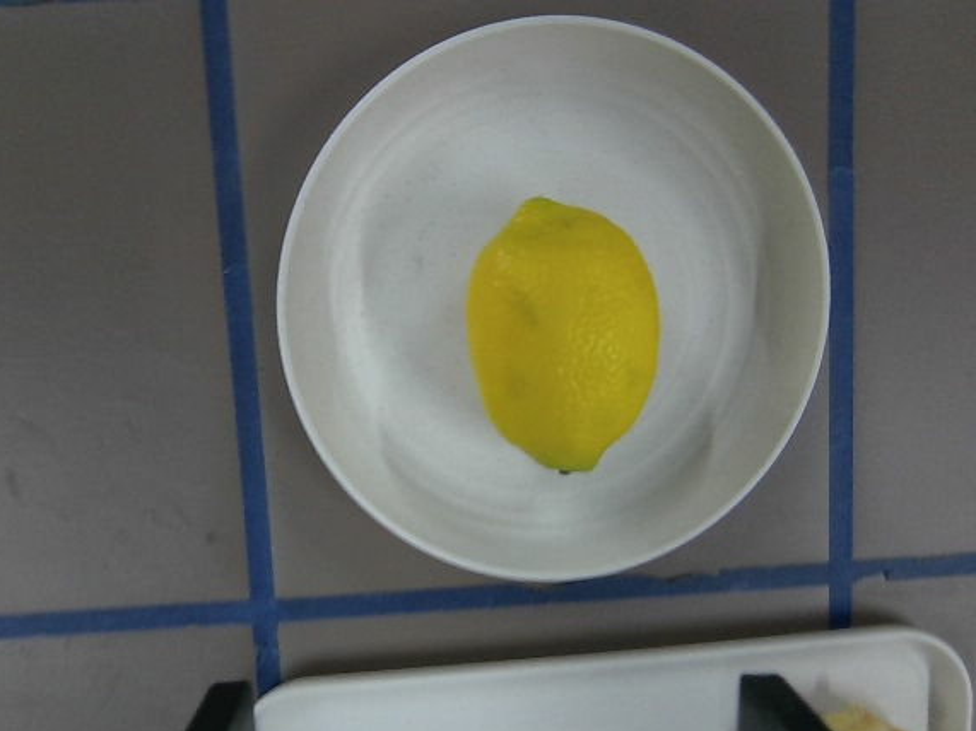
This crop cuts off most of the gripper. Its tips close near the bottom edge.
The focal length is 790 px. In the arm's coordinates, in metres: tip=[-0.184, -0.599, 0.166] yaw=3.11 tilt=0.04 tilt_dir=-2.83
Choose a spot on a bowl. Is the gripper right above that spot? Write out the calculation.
Bowl: pixel (590, 111)
Where the gripper would land: (454, 537)
Offset right in the image: about 0.053 m
Offset up in the image: about 0.157 m
Image right, in the arm's axes = (cos(yaw), sin(yaw)) = (cos(3.11), sin(3.11)) = (-1.000, 0.032)
Image up, in the arm's axes = (-sin(yaw), cos(yaw)) = (-0.032, -1.000)
Move = offset right * image right + offset up * image up = 0.053 * (-1.000, 0.032) + 0.157 * (-0.032, -1.000) = (-0.058, -0.155) m
Goal = tip + move = (-0.184, -0.599) + (-0.058, -0.155) = (-0.242, -0.754) m
Length of the move = sqrt((-0.058)^2 + (-0.155)^2) = 0.165 m
Lined up (within 0.02 m)? 0.165 >= 0.02, so no
